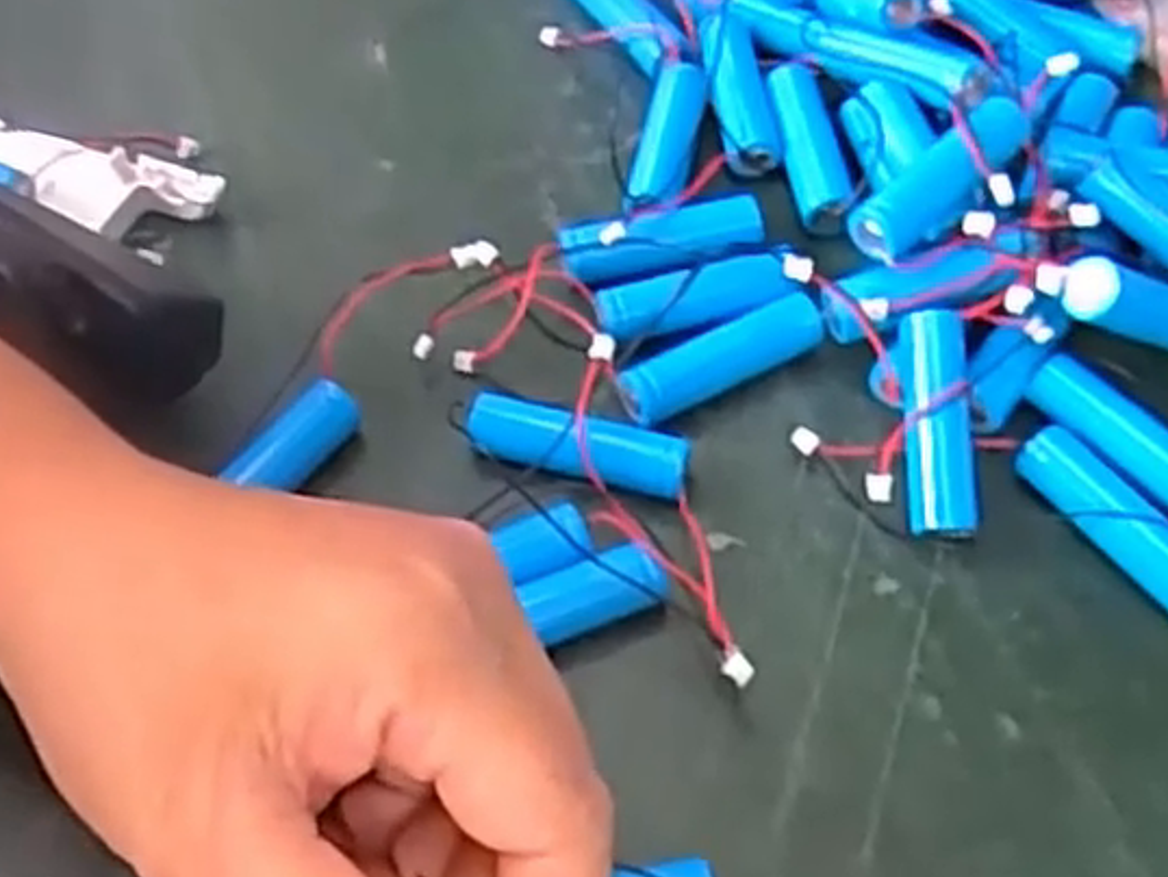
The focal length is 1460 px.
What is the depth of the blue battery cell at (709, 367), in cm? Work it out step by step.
Endpoints: (624, 405), (823, 312)
True span: about 5.2 cm
Span in pixels = sqrt((823 - 624)^2 + (405 - 312)^2) = 220 px
Depth = focal length * true span / span in pixels = 1460 * 5.2 / 220 = 34.5 cm
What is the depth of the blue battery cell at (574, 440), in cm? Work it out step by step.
Endpoints: (459, 417), (688, 474)
True span: about 5.4 cm
Span in pixels = sqrt((688 - 459)^2 + (474 - 417)^2) = 236 px
Depth = focal length * true span / span in pixels = 1460 * 5.4 / 236 = 33.4 cm
